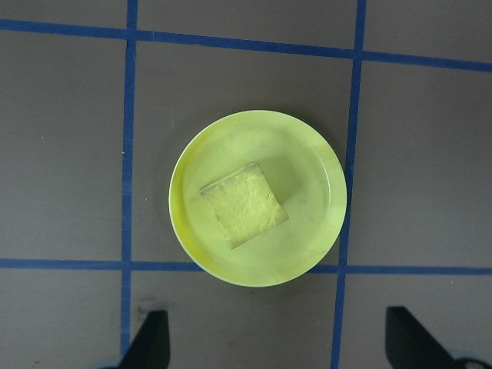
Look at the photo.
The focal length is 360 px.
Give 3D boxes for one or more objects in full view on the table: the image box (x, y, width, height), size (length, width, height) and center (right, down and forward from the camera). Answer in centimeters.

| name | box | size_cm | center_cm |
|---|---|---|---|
| yellow plate | [169, 111, 178, 176] | [18.1, 18.1, 1.6] | [1.4, 1.6, 37.9] |

